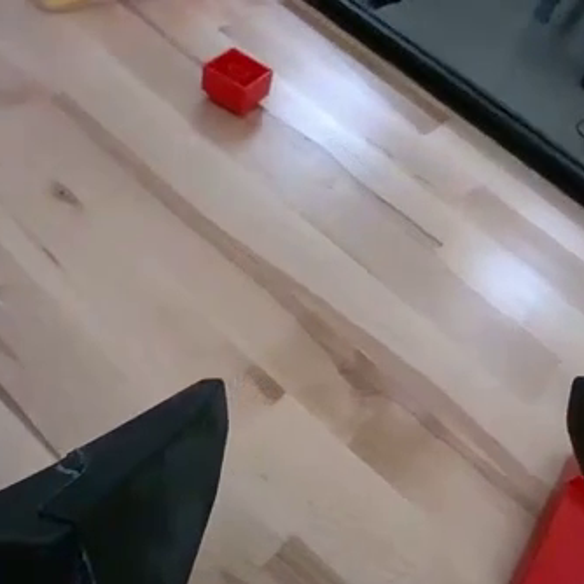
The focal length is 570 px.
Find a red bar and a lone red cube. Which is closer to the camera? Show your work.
Red bar: pixel (555, 558), depth: about 23.8 cm
Lone red cube: pixel (238, 79), depth: about 35.8 cm
Depths: 23.8 < 35.8
Answer: red bar
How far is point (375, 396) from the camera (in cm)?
27.5
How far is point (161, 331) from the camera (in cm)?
26.1
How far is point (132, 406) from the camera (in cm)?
23.8
